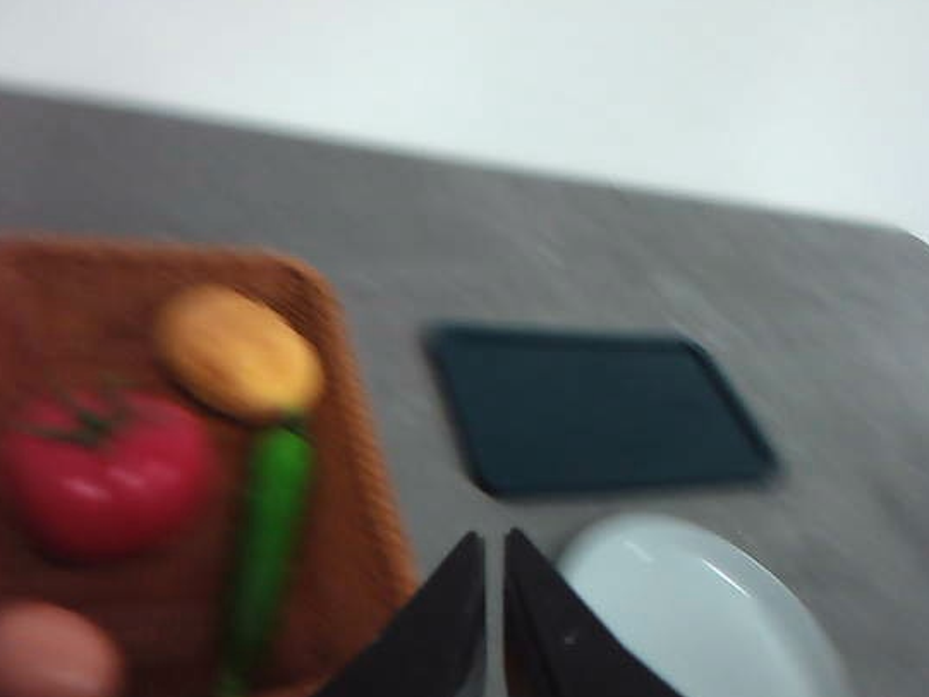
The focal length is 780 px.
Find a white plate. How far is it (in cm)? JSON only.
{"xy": [694, 606], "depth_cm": 48.4}
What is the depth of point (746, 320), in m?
0.790
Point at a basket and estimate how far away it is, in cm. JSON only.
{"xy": [42, 309], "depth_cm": 43.3}
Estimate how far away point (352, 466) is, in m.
0.397
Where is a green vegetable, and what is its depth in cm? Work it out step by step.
Position in the image: (282, 455)
Edges: (238, 558), (287, 565)
Apparent size = √((287 − 238)² + (565 − 558)²) = 49 px
True size ≈ 2.3 cm
Depth = focal length × true size ÷ apparent size = 780 × 2.3 ÷ 49 = 36.6 cm
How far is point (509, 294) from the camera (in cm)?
66.9
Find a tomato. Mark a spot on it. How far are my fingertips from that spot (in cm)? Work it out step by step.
Where the fingertips would meet: at (501, 553), depth ≈ 12.3 cm
Tomato: at (110, 472), depth ≈ 33.2 cm
Ahead = object depth − fingertip depth = 33.2 − 12.3 = 20.9 cm
Right of the fingertips ≈ -16.4 cm
Down from the fingertips ≈ 1.5 cm
Straight-line distance = √(ahead² + right² + down²) = √(20.9² + (-16.4)² + 1.5²) = 26.6 cm
